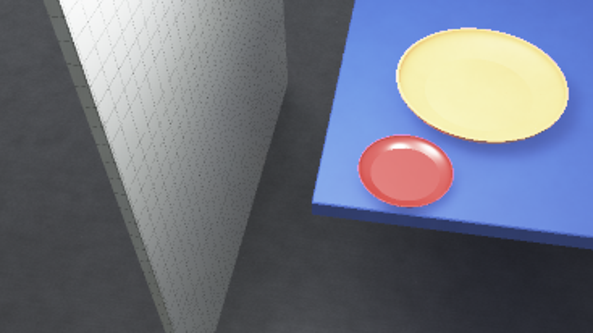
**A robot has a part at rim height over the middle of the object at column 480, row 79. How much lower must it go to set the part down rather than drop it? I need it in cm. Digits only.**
2.8

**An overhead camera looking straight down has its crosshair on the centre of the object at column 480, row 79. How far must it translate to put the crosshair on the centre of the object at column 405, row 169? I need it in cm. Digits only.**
21.8

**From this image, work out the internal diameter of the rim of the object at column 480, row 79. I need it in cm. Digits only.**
26.4

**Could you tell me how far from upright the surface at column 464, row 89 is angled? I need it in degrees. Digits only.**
90

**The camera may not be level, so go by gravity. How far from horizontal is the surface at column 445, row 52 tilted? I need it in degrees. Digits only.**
22

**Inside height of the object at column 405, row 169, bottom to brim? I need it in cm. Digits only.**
1.0

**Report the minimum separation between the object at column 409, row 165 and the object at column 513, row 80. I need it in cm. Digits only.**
2.0

